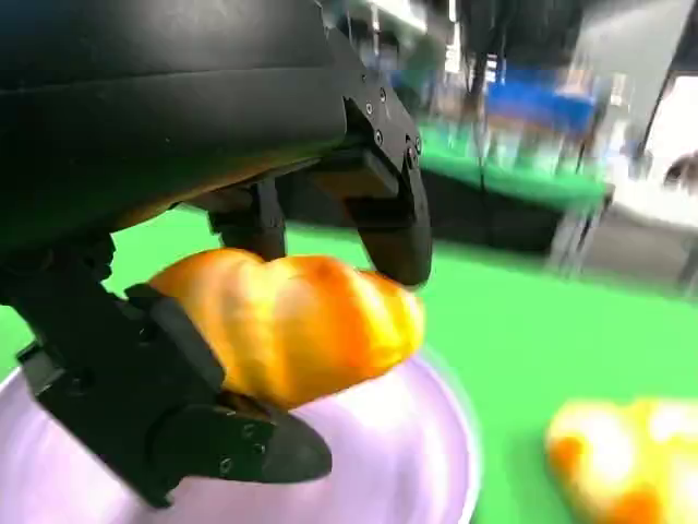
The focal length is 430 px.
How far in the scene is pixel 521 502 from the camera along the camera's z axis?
7.23 inches

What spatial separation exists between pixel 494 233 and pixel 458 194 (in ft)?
0.443

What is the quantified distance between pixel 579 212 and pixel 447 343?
90.0cm

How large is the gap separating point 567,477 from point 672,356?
0.736 feet

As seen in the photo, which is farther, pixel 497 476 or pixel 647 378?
pixel 647 378

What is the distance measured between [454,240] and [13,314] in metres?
0.870

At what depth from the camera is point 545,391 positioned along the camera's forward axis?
0.267 metres

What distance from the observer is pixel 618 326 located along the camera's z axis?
1.247 ft

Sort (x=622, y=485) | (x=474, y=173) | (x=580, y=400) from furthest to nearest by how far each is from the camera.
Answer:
1. (x=474, y=173)
2. (x=580, y=400)
3. (x=622, y=485)

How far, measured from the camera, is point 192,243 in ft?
1.316

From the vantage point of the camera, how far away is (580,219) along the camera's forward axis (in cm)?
105.1

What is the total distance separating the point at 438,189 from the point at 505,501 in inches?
32.59

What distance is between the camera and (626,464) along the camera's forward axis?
17.5 cm

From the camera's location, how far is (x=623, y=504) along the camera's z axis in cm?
16.7

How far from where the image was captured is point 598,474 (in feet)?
0.579

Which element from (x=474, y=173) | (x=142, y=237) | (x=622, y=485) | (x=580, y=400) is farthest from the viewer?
(x=474, y=173)

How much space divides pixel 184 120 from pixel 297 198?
83.0cm

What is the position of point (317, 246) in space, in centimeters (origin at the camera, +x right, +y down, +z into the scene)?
(-3.9, -1.8, 45.4)

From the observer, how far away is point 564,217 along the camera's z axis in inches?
40.87

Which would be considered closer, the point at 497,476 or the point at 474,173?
the point at 497,476

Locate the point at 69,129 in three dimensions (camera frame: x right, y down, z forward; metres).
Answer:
(-0.036, -0.017, 0.053)

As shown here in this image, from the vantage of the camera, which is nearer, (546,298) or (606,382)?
(606,382)

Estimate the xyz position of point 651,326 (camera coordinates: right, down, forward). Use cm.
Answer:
(27.5, 5.9, 39.3)
